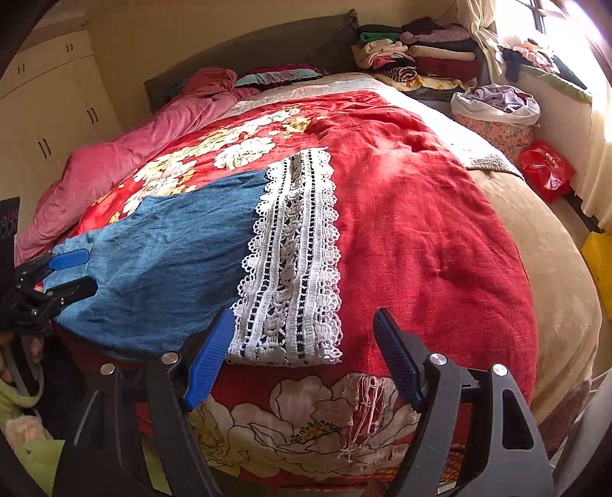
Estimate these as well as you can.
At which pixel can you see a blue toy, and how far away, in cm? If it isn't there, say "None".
None

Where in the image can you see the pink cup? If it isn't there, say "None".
None

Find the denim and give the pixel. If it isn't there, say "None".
(x=165, y=260)

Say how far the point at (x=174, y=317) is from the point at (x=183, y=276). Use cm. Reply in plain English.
A straight line from the point at (x=174, y=317) to the point at (x=183, y=276) would be 3.9 cm long.

